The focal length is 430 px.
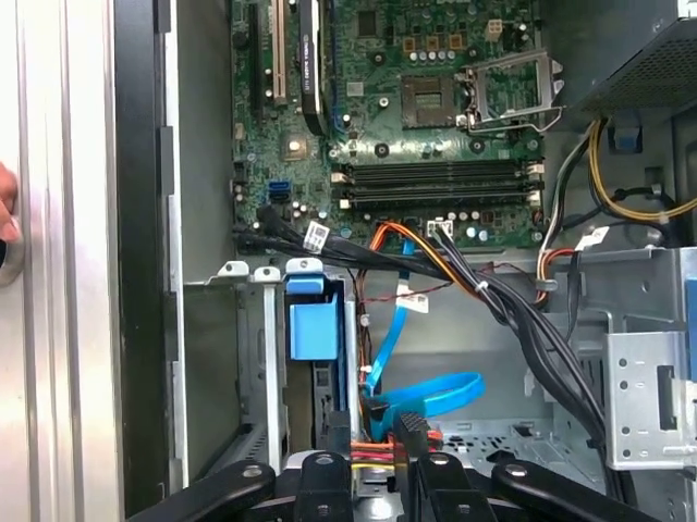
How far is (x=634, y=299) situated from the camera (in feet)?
0.728

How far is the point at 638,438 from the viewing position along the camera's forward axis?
18.8cm

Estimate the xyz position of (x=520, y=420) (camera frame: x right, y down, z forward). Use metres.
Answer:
(0.142, 0.126, 0.349)

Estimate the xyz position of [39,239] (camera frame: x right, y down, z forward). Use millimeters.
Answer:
(-271, -23, 378)

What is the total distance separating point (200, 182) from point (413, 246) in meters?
0.147

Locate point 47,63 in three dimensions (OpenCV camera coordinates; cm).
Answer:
(-26.7, -18.1, 38.2)

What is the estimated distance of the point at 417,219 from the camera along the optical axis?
0.316m

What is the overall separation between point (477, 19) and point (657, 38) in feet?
0.530

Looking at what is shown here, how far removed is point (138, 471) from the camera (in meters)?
0.189

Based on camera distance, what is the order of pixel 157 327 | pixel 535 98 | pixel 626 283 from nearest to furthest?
pixel 157 327
pixel 626 283
pixel 535 98

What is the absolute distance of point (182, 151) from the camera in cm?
24.7

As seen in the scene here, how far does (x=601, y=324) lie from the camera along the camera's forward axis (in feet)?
1.098

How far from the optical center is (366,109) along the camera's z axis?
345 millimetres

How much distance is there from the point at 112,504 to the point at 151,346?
0.899 feet

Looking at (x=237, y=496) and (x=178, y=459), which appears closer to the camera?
(x=237, y=496)

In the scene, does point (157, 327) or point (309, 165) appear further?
point (309, 165)

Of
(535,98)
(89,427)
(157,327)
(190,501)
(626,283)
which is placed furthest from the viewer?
(89,427)

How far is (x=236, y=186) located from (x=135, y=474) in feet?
0.714

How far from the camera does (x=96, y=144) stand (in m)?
0.377

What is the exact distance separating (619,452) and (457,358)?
16.8cm

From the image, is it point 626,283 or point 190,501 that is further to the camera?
point 626,283

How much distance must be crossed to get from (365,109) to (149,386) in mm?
258

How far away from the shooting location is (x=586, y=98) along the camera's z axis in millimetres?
285
